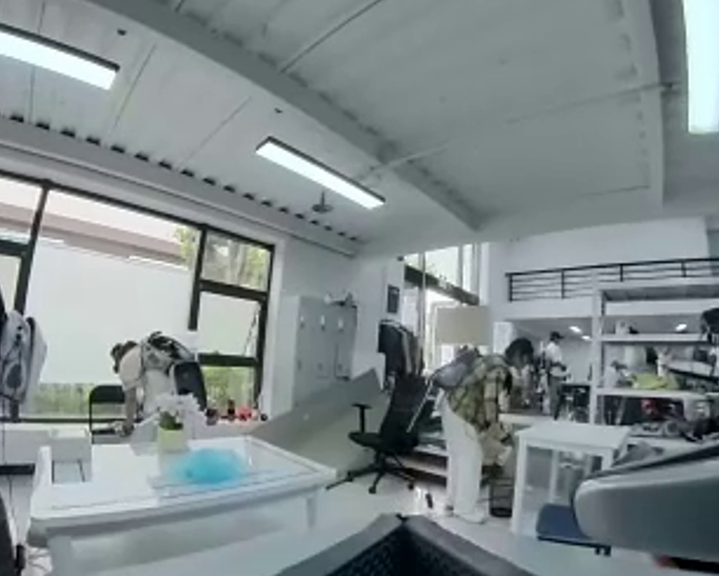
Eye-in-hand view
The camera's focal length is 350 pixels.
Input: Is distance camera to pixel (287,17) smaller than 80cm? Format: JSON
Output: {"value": false}
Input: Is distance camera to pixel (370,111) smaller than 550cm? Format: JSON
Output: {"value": true}
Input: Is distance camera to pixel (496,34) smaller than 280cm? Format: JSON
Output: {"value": true}
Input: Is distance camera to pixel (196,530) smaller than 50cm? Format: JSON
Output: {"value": false}
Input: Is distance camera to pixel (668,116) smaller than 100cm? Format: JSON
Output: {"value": false}
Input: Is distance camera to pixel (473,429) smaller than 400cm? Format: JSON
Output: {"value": true}
